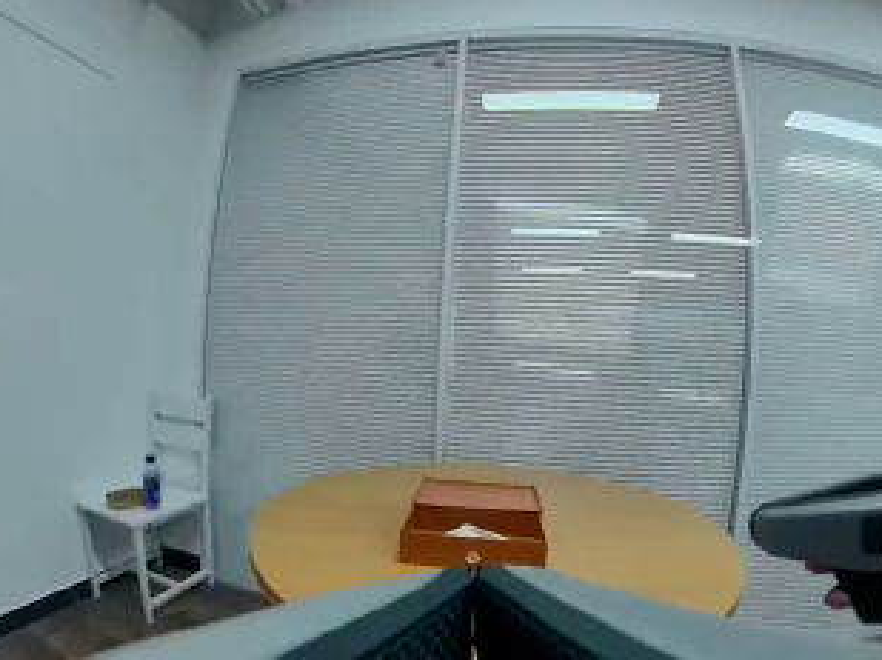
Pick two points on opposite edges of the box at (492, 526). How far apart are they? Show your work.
Actual size ~ 26.2 cm
Endpoints: (407, 520), (544, 530)
Apparent size = sqrt((544 - 407)**2 + (530 - 520)**2) = 137 px
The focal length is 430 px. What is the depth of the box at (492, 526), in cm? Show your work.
Distance = focal length * actual size / apparent size = 430 * 26.2 / 137 = 82.2 cm
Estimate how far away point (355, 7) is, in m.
1.66
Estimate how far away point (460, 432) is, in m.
1.57
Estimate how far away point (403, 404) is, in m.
1.61
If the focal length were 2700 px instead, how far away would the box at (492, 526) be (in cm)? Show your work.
Distance = focal length * actual size / apparent size = 2700 * 26.2 / 137 = 516.4 cm
